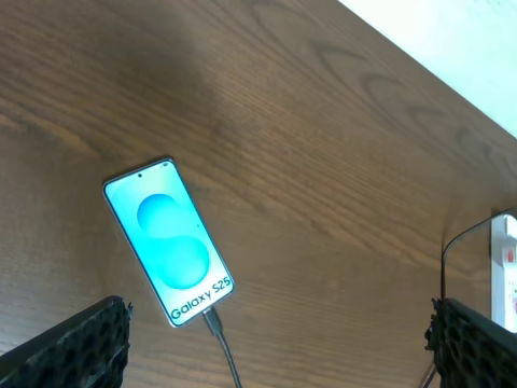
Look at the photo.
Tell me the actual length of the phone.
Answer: around 5.7 inches
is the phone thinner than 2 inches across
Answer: no
